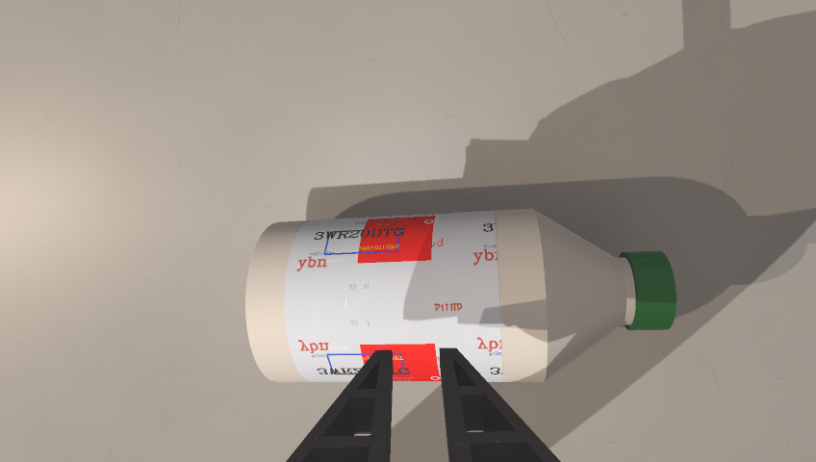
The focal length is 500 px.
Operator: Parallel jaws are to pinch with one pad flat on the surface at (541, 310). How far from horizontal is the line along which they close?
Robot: 80 deg
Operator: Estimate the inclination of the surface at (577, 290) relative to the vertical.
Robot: 50 deg
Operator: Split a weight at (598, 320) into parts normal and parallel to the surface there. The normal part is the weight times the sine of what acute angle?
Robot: 55 deg
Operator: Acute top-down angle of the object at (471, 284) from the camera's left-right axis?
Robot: 5 deg
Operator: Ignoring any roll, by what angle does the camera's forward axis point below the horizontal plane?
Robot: 74 deg
